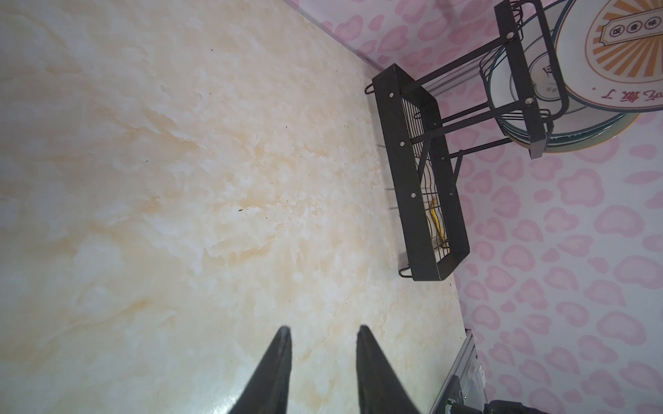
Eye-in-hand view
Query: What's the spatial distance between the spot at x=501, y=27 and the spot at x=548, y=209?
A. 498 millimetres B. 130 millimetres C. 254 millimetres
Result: A. 498 millimetres
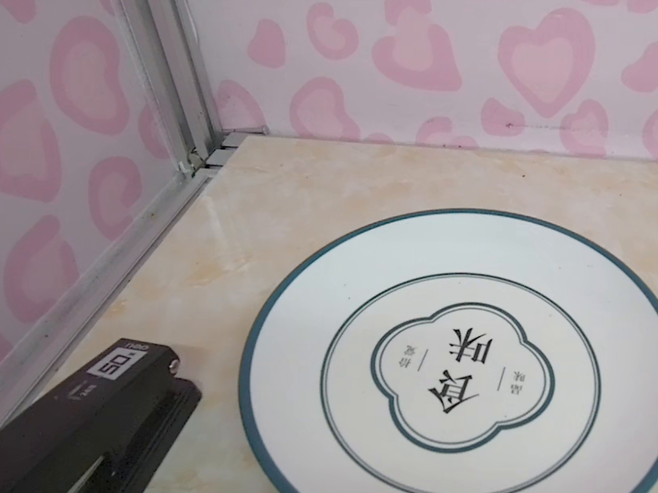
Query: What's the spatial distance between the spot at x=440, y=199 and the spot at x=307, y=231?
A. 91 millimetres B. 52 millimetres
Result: A. 91 millimetres
